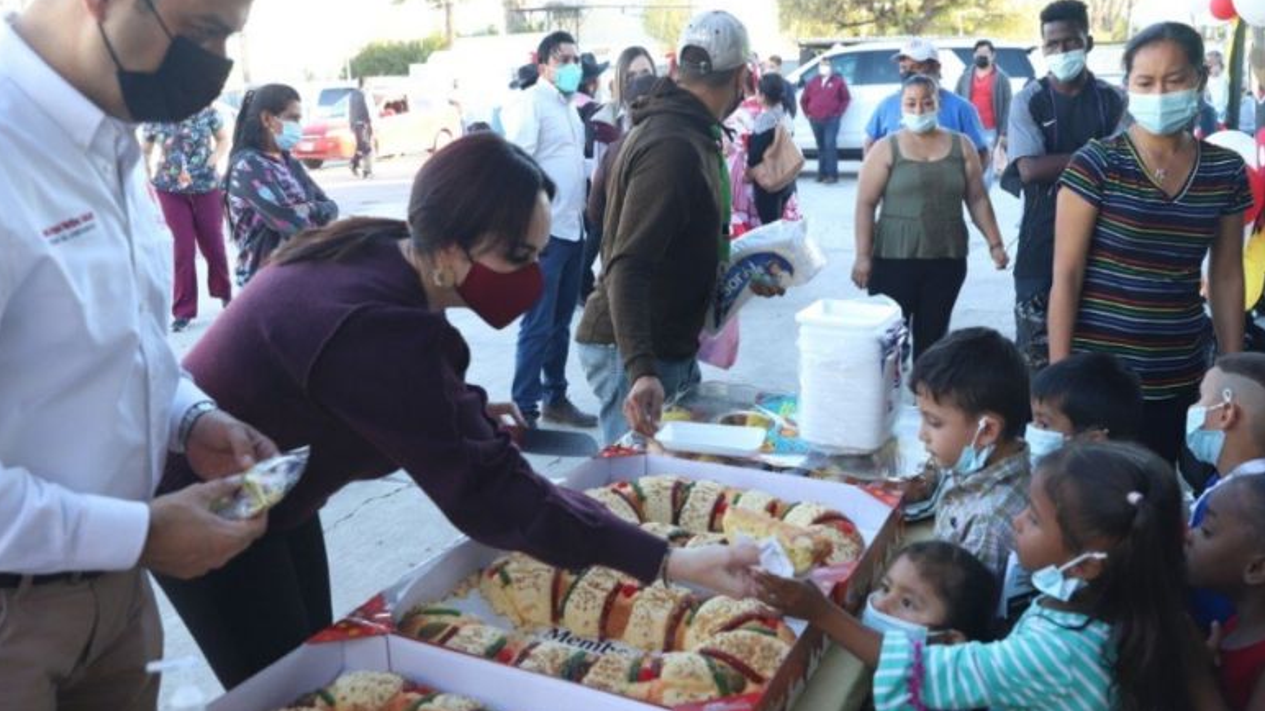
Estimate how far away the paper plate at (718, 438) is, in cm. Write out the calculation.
Opposite edges: (655, 434), (765, 443)
Actual span ≈ 25.5 cm
Apparent span = √((765 - 655)² + (443 - 434)²) = 110 px
Focal length ≈ 1060 px
Depth = focal length · actual span / apparent span = 1060 · 25.5 / 110 = 245.7 cm
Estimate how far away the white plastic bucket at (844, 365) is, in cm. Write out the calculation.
Opposite edges: (851, 297), (851, 454)
Actual span ≈ 35.7 cm
Apparent span = 454 - 297 = 157 px
Depth = focal length · actual span / apparent span = 1060 · 35.7 / 157 = 241.0 cm
